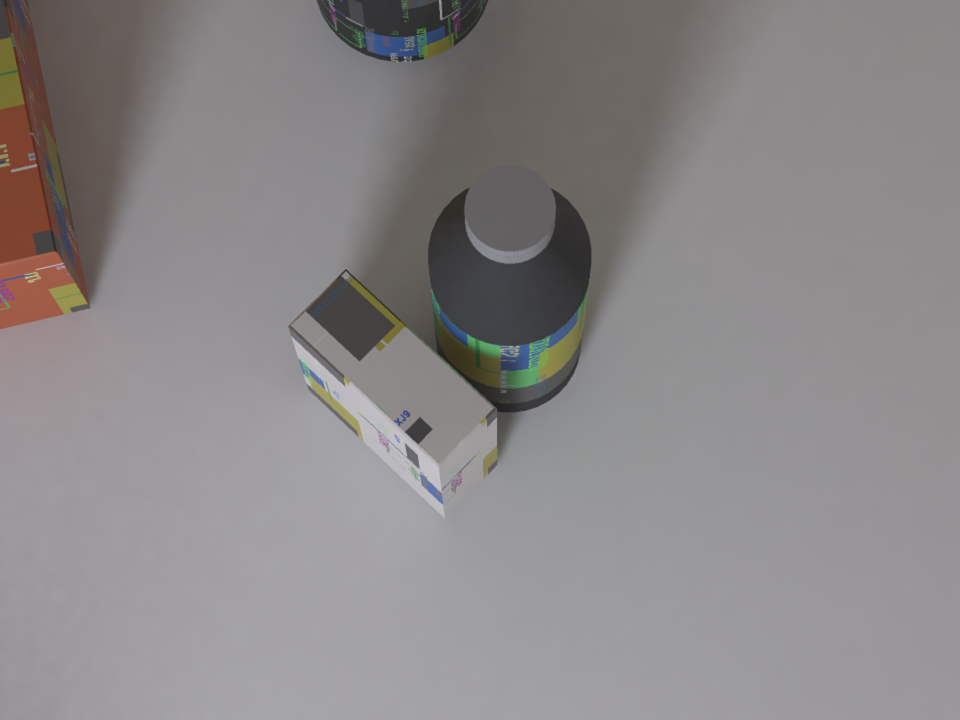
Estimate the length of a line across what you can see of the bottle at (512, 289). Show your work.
Actual size ~ 5.4 cm
Edge pixels: (431, 289), (588, 289)
Size in pixels = 588 - 431 = 157 px
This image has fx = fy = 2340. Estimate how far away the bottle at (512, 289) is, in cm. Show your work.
Depth = focal length * actual size / size in pixels = 2340 * 5.4 / 157 = 80.5 cm
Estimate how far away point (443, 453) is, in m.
0.821
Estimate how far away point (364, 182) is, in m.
0.946
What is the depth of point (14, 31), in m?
0.894
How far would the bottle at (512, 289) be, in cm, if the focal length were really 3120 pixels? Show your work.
Depth = focal length * actual size / size in pixels = 3120 * 5.4 / 157 = 107.3 cm
